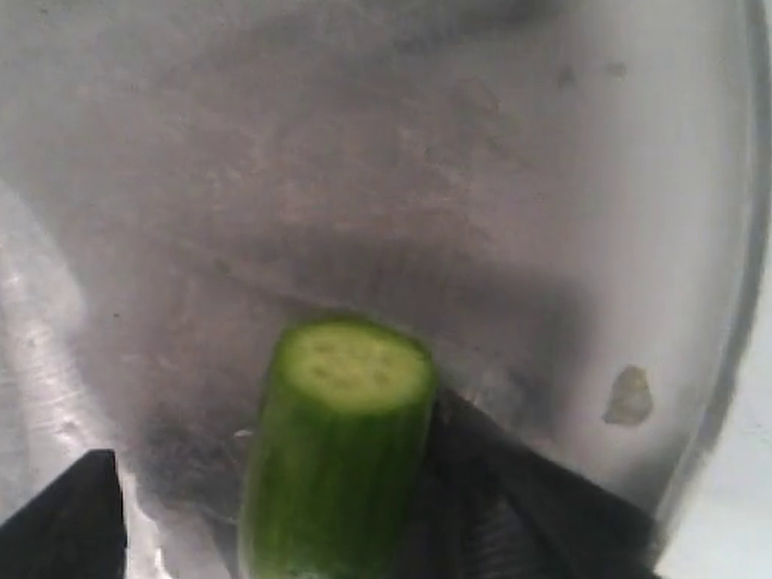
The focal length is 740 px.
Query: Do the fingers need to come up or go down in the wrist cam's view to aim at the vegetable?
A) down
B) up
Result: B
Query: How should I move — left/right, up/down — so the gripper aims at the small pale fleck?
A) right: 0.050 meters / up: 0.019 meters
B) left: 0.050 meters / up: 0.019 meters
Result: A
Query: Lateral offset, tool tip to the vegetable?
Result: right: 0.005 meters
